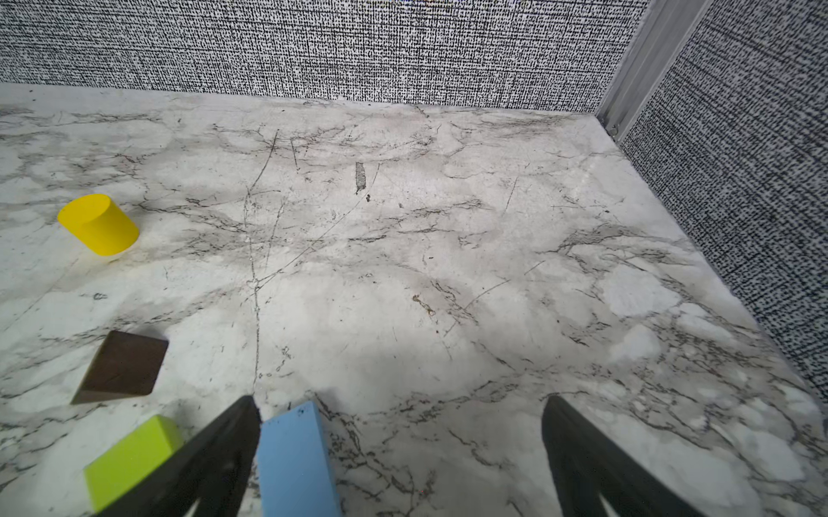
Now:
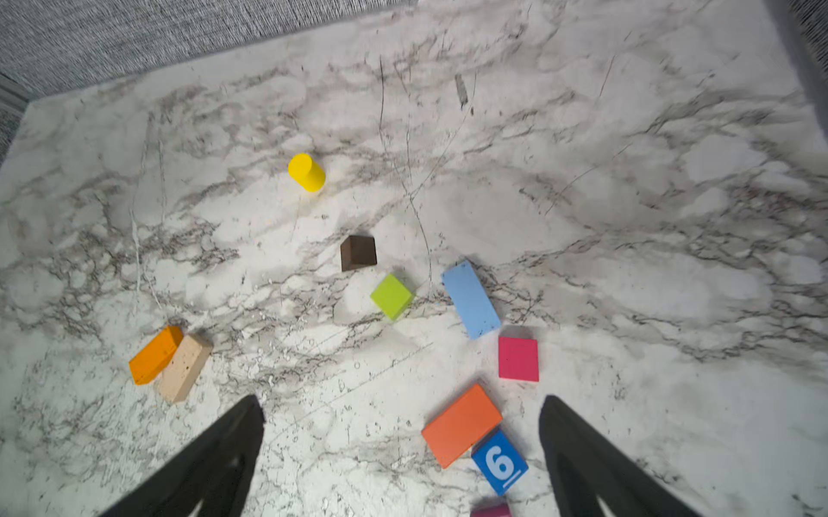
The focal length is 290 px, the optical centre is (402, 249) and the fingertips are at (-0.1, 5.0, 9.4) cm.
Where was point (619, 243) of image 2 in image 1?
[544, 391]
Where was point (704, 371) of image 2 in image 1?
out of view
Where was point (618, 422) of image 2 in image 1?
out of view
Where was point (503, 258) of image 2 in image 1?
[377, 402]
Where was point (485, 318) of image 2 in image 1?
out of view
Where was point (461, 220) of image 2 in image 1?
[323, 330]
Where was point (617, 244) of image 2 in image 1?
[542, 393]
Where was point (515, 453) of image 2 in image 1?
out of view
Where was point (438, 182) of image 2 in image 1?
[305, 271]
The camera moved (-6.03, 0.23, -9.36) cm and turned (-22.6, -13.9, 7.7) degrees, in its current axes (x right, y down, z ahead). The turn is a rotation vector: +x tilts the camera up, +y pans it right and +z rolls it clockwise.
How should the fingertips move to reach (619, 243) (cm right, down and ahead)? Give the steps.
In image 1: (544, 391)
Lens distortion: small
With the camera's turn undone = (544, 391) rotated by (22.6, 13.9, -7.7) degrees = (636, 253)
Disparity in x = 636 − 619 = 17 px
Pixels from centre = 636 − 402 = 234 px
Depth = (focal length × move right − pixels from centre × move ahead) / disparity = (290 × (-6.03) − 234 × (-9.36)) / 17 = (-1748.7 − (-2190.24)) / 17 = 441.54 / 17 = 26.0 cm
Right of the camera ≈ 19.6 cm
Down from the camera ≈ -0.4 cm
From the fingertips = (right, down, depth) − fingertips = (19.6, -0.4, 26.0) − (-0.1, 5.0, 9.4) = (19.7, -5.4, 16.6) cm
Between the fingers? no
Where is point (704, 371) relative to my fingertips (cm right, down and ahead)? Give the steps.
In image 1: out of view, so can't triangulate
Depth ≈ 21.3 cm
Right of the camera ≈ 22.3 cm
Down from the camera ≈ 8.5 cm
From the fingertips = (right, down, depth) − fingertips = (22.3, 8.5, 21.3) − (-0.1, 5.0, 9.4) = (22.4, 3.5, 11.9) cm
Between the fingers? no
